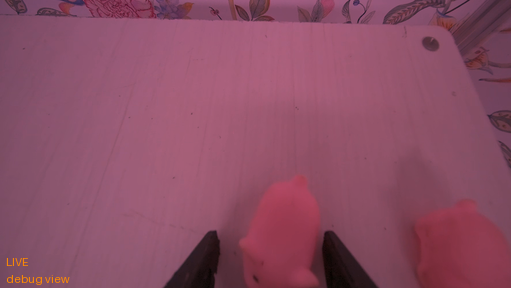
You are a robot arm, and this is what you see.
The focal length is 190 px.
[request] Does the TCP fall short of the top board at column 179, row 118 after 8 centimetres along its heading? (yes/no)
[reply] no
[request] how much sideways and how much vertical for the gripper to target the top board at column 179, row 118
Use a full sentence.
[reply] To center the top board at column 179, row 118 on the tool axis, the gripper moves 5.7 centimetres left and 3.8 centimetres up.
